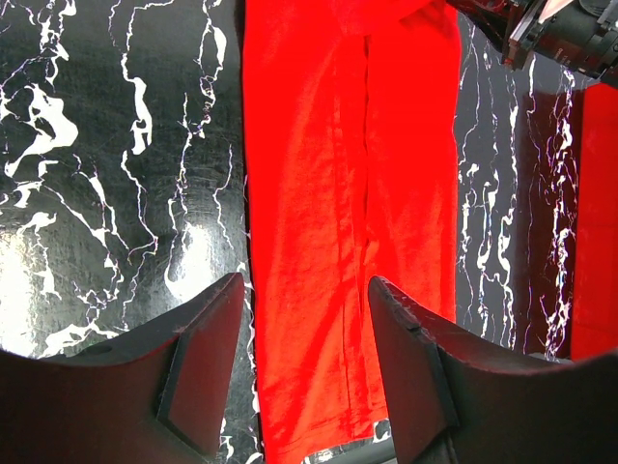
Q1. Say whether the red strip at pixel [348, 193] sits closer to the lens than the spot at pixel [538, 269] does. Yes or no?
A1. yes

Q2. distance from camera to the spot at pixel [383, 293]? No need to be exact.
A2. Roughly 5 inches.

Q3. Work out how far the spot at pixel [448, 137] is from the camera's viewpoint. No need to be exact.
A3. It's roughly 15 inches from the lens.

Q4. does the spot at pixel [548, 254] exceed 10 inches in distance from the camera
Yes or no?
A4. yes

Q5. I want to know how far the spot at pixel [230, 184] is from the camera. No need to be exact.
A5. It's 12 inches away.

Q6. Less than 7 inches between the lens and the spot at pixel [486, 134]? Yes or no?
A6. no

